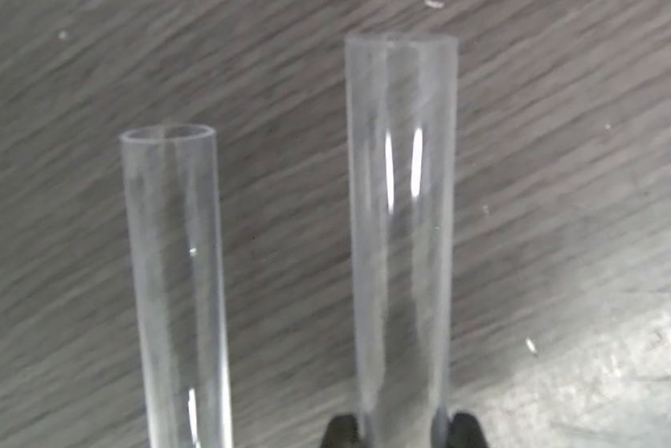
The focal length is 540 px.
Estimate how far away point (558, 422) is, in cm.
10.6
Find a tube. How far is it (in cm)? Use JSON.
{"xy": [166, 154], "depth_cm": 10.3}
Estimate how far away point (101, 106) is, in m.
0.103
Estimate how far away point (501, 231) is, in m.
0.100
